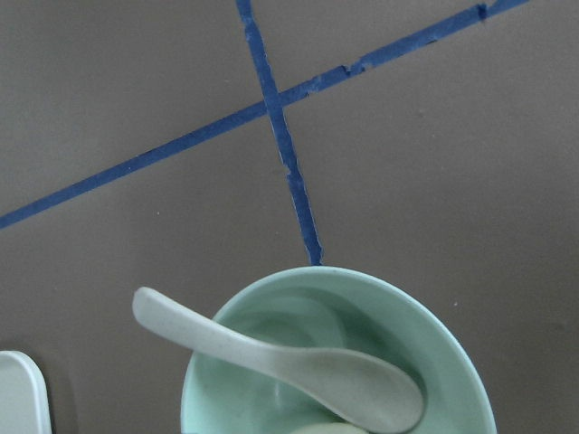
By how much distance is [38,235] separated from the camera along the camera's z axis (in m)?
0.319

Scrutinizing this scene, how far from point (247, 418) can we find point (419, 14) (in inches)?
9.55

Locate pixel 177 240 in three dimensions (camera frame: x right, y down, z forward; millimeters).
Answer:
(-75, 17, 277)

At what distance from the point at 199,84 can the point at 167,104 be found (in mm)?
27

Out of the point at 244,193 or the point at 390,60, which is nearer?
the point at 390,60

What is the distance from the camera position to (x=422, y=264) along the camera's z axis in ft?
0.733

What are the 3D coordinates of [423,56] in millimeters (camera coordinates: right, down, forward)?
(75, -90, 236)

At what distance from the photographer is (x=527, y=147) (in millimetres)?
213

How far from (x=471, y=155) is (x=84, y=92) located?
27.9 centimetres

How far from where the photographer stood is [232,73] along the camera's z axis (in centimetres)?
27.6

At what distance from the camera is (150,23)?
1.000ft

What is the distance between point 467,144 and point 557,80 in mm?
53

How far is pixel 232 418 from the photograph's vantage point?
21.5 cm

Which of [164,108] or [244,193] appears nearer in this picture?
[244,193]

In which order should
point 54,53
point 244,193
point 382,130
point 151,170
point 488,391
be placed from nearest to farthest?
point 488,391 → point 382,130 → point 244,193 → point 151,170 → point 54,53

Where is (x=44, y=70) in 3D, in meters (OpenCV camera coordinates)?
(-0.199, -0.117, 0.337)

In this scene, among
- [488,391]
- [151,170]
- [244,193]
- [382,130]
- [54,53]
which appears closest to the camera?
[488,391]

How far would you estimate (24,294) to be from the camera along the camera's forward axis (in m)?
0.317

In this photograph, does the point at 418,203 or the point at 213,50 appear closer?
the point at 418,203

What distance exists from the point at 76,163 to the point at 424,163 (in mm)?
250

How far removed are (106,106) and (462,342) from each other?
285 mm

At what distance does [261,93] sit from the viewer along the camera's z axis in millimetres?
268

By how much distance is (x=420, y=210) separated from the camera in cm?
22.7
